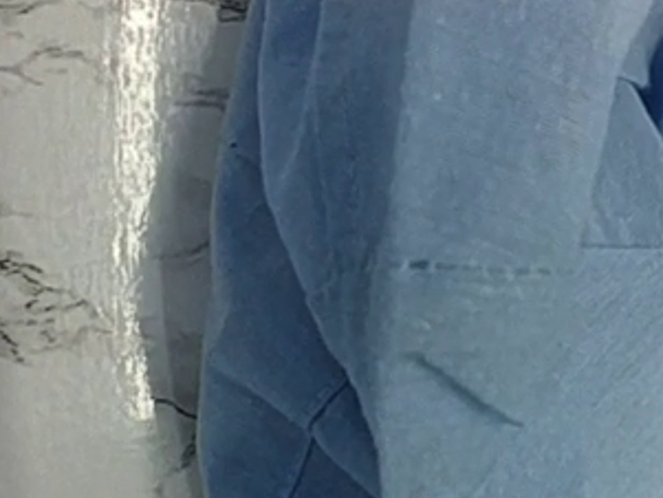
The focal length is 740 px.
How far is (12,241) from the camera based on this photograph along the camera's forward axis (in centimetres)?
14.2

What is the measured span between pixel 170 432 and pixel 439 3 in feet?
0.369

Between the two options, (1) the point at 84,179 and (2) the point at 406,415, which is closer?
(2) the point at 406,415

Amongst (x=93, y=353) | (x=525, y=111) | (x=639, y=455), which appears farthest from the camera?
(x=93, y=353)

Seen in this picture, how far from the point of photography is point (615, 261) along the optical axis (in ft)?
0.441

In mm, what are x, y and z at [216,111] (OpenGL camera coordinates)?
(-25, 30, -160)

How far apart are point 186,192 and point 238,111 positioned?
20mm

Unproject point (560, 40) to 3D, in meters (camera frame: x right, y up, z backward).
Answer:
(0.021, 0.020, -0.067)

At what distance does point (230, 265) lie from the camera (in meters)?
0.133

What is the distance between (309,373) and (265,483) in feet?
0.096

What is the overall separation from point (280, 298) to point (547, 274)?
0.061m

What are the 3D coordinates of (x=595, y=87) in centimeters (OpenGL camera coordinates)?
(2.5, 1.6, -6.7)

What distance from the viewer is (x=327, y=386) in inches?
4.59

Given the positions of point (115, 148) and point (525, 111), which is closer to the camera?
point (525, 111)

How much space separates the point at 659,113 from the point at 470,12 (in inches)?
3.85

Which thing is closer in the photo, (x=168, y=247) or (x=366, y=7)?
(x=366, y=7)

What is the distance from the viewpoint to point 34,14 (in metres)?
0.146

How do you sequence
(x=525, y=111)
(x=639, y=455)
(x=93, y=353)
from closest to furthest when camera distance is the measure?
(x=525, y=111), (x=639, y=455), (x=93, y=353)

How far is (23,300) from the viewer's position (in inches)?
5.61

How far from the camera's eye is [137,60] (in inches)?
6.05

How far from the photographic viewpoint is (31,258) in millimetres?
144

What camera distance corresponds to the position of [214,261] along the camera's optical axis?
0.137 metres

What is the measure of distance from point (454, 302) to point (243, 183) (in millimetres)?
77
